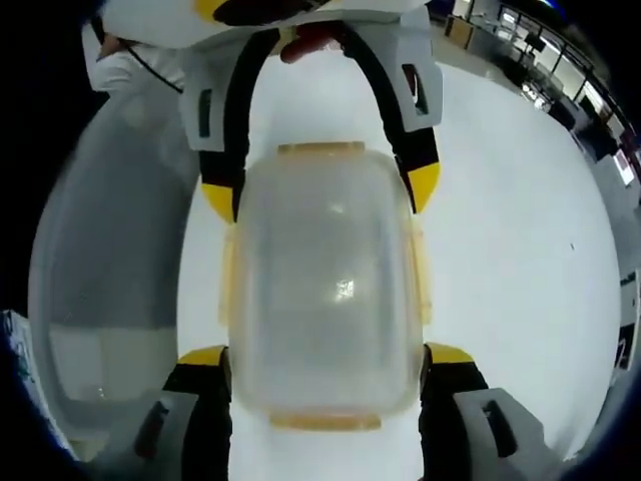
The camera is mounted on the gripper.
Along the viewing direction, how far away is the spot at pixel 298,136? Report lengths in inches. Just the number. 9.1
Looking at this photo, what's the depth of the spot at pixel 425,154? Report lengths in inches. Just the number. 3.6
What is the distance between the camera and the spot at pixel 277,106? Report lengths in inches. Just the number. 10.1
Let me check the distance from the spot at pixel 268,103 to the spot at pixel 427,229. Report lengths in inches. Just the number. 11.1
